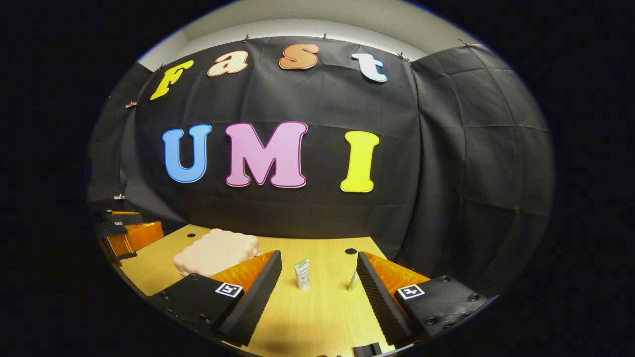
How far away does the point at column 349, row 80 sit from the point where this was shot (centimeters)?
I'd estimate 64.5cm.

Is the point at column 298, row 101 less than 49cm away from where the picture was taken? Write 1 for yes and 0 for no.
0

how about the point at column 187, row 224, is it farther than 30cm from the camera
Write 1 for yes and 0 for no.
1

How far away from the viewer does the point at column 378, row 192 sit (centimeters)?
Close to 74.5cm.

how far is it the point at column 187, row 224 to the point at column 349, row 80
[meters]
Around 1.304m.

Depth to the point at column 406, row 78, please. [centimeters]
Close to 67.4cm.

